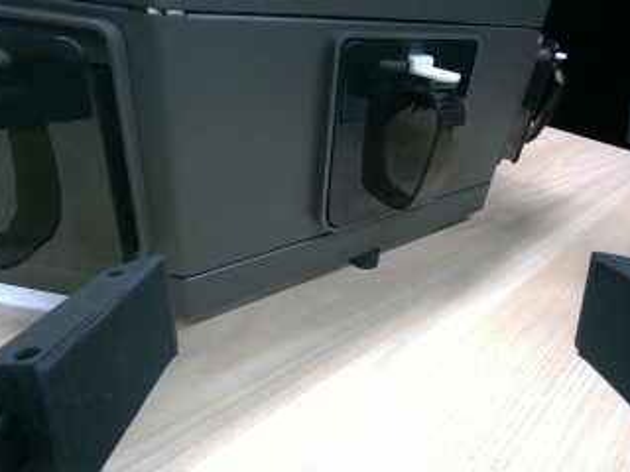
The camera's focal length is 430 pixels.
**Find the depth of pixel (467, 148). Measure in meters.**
0.223 m

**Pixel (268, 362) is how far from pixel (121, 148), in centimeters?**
8.8 cm

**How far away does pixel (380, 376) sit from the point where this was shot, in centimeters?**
15.5 cm

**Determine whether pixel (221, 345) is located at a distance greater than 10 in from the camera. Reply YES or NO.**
NO

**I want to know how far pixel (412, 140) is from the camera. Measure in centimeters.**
16.6 cm

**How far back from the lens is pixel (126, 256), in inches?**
5.6 in

